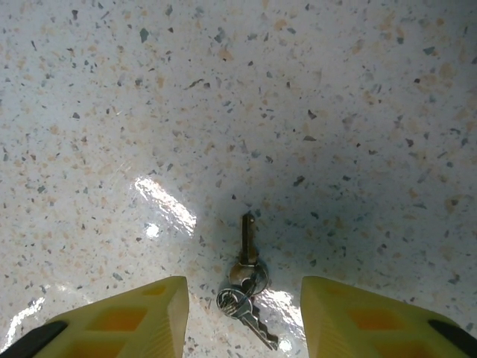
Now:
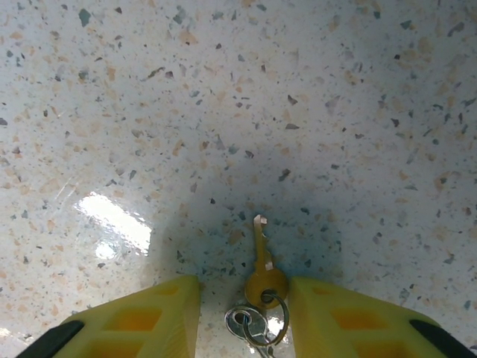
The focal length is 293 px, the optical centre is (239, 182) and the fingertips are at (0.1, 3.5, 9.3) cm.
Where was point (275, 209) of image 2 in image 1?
[287, 211]
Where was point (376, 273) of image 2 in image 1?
[378, 281]
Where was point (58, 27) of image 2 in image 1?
[123, 43]
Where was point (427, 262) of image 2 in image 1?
[430, 279]
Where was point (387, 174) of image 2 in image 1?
[396, 191]
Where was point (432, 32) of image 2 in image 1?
[456, 59]
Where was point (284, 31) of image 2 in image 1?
[309, 53]
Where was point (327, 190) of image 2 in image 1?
[337, 199]
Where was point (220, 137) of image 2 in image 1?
[245, 142]
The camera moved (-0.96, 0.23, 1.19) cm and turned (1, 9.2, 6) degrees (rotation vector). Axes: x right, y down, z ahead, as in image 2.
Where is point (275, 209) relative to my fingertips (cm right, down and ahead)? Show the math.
Match in image 1: (287, 211)
Lens distortion: small
Corrected for the turn = (287, 211) rotated by (-1, -9.2, -6) degrees = (243, 213)
Disparity in x = 243 - 275 = -32 px
Pixels from centre = 243 - 239 = 4 px
Depth = (focal length × move right - pixels from centre × move ahead) / disparity = (293 × (-0.96) - 4 × 1.19) / (-32) = (-281.28 - 4.76) / (-32) = -286.04 / (-32) = 8.9 cm
Right of the camera = (x - centre x) × depth / focal length = (275 - 239) × 8.9 / 293 = 1.1 cm
Down from the camera = (y - centre y) × depth / focal length = (209 - 182) × 8.9 / 293 = 0.8 cm
From the fingertips = (right, down, depth) - fingertips = (1.1, 0.8, 8.9) - (0.1, 3.5, 9.3) = (1.0, -2.7, -0.4) cm
Between the fingers? no
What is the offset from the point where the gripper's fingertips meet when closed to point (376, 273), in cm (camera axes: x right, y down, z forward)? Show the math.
Match in image 1: (378, 281)
Lens distortion: small
Corrected for the turn = (378, 281) rotated by (-1, -9.2, -6) degrees = (334, 269)
Disparity in x = 334 - 376 = -42 px
Pixels from centre = 334 - 239 = 95 px
Depth = (focal length × move right - pixels from centre × move ahead) / disparity = (293 × (-0.96) - 95 × 1.19) / (-42) = (-281.28 - 113.05) / (-42) = -394.33 / (-42) = 9.4 cm
Right of the camera = (x - centre x) × depth / focal length = (376 - 239) × 9.4 / 293 = 4.4 cm
Down from the camera = (y - centre y) × depth / focal length = (273 - 182) × 9.4 / 293 = 2.9 cm
From the fingertips = (right, down, depth) - fingertips = (4.4, 2.9, 9.4) - (0.1, 3.5, 9.3) = (4.3, -0.6, 0.1) cm
Between the fingers? maybe
